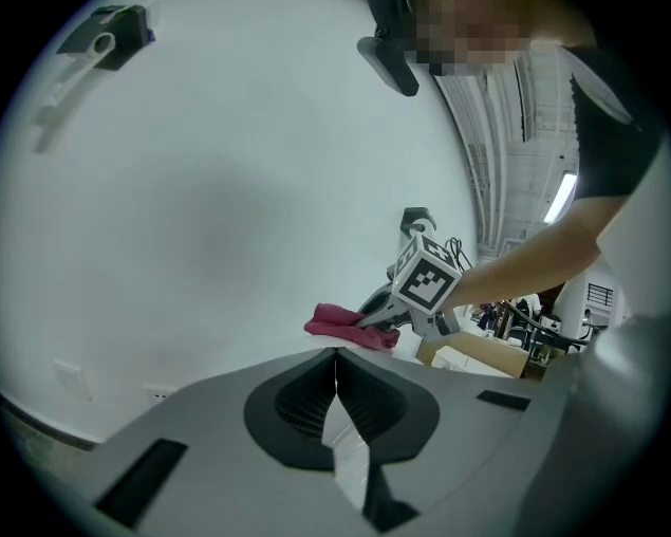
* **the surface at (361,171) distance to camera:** 44.3 centimetres
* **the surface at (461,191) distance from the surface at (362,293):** 170.0 centimetres
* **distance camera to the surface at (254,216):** 29.0 centimetres
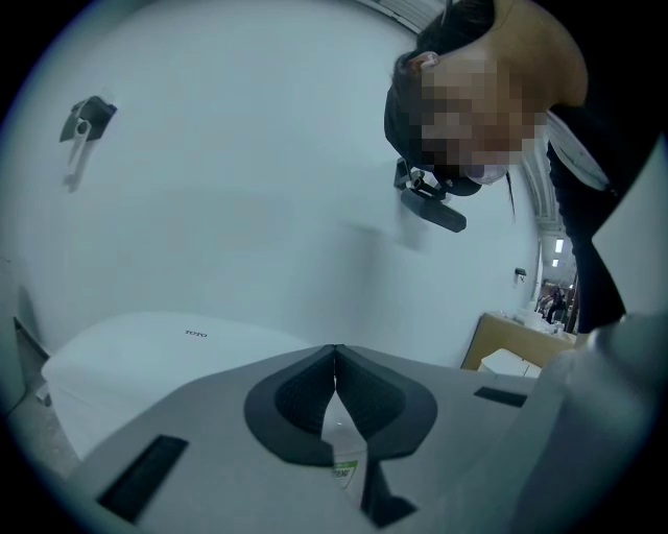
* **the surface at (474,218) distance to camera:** 61.2 centimetres
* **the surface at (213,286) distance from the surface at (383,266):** 43.7 centimetres
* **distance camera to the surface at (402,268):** 46.8 centimetres
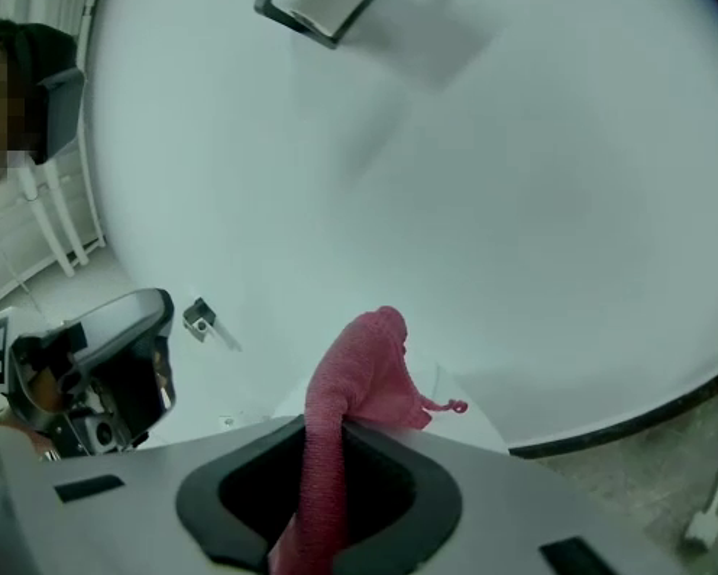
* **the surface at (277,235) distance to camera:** 46.9 centimetres
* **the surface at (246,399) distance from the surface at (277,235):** 146.4 centimetres
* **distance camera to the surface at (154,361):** 12.0 centimetres
